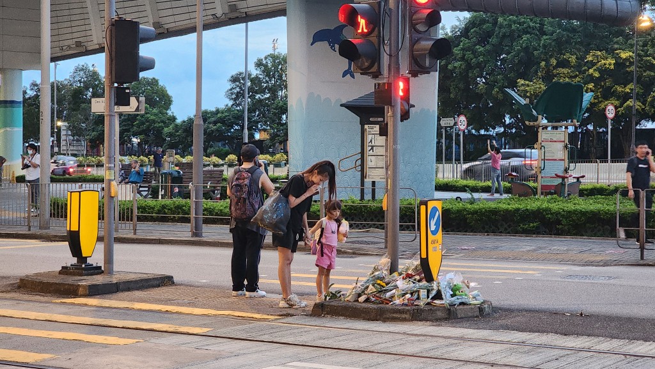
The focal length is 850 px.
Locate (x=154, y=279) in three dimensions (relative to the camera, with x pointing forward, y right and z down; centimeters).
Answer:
(1098, -224, 123)

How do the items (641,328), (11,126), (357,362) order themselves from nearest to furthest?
(357,362), (641,328), (11,126)

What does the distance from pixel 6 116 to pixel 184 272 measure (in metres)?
30.5

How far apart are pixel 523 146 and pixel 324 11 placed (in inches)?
1394

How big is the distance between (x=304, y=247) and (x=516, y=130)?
1685 inches

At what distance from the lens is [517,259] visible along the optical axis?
568 inches

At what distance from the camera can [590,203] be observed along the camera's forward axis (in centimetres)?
1908

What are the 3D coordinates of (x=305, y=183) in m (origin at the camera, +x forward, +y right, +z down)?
(9.00, -0.23, -0.01)

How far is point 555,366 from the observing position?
6.26 m

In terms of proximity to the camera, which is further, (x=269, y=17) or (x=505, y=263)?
(x=269, y=17)

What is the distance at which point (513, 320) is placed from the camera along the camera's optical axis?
8.41 metres

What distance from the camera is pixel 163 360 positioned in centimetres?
658

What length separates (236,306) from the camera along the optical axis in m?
9.39

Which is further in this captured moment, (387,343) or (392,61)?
(392,61)

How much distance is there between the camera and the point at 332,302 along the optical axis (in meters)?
8.75

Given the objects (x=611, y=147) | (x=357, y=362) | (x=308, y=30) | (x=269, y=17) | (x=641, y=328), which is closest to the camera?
(x=357, y=362)

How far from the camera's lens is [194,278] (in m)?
12.0

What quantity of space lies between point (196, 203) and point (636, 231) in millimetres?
8915

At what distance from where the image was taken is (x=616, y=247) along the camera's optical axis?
15.6 meters

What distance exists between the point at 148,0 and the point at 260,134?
41.1 meters

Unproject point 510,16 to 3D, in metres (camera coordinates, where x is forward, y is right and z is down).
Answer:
(52.75, 11.39, -10.42)

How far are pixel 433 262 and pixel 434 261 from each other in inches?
2.0
